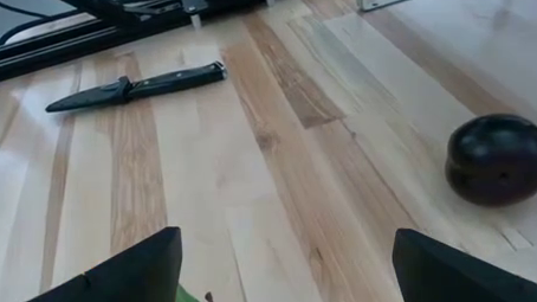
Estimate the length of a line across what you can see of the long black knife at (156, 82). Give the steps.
Real size ≈ 20.2 cm
Edge pixels: (46, 108), (223, 67)
Size in the image = √((223 − 46)² + (108 − 67)²) = 182 px
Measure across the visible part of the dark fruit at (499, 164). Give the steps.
Real size ≈ 5.5 cm
Edge pixels: (499, 115), (499, 205)
Size in the image = 205 − 115 = 90 px
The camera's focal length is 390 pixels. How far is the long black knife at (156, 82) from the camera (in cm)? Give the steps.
Distance = focal length × real size ÷ size in the image = 390 × 20.2 ÷ 182 = 43.3 cm
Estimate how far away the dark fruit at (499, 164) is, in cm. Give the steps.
Distance = focal length × real size ÷ size in the image = 390 × 5.5 ÷ 90 = 23.8 cm
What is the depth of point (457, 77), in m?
0.352
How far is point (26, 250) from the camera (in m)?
0.300
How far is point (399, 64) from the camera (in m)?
0.381
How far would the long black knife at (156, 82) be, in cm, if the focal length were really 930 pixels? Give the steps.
Distance = focal length × real size ÷ size in the image = 930 × 20.2 ÷ 182 = 103.2 cm
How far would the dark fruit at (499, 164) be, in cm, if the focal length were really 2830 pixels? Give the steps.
Distance = focal length × real size ÷ size in the image = 2830 × 5.5 ÷ 90 = 172.9 cm
